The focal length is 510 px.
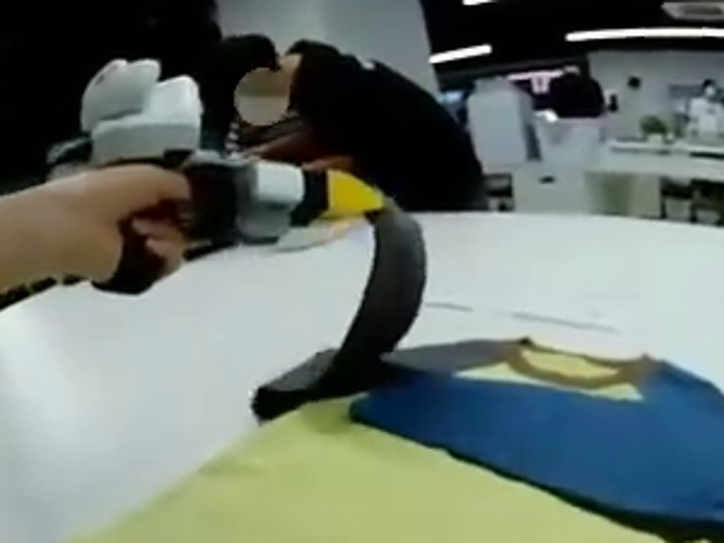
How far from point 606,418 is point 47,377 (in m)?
0.73

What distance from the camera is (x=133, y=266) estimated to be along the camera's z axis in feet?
0.93

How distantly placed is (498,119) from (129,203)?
2.41m

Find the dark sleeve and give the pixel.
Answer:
[377,307]

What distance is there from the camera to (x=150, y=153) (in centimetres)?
28.5

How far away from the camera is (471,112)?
8.166 feet

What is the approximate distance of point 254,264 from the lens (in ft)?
3.49

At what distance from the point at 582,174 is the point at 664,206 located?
6.779 feet

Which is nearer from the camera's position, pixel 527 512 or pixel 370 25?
pixel 527 512

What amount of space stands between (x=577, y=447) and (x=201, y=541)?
0.25 meters

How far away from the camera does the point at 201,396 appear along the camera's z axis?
47.9 centimetres

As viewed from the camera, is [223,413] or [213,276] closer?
[223,413]

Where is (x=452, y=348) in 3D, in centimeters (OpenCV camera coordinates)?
(8.8, 7.3, 48.5)

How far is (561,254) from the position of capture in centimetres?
75.7

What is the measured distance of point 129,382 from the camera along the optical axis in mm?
557

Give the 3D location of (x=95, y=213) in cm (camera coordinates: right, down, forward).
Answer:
(-14.8, -3.9, 26.2)

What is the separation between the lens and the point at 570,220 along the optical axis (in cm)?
97.5

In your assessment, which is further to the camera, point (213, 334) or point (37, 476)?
point (213, 334)
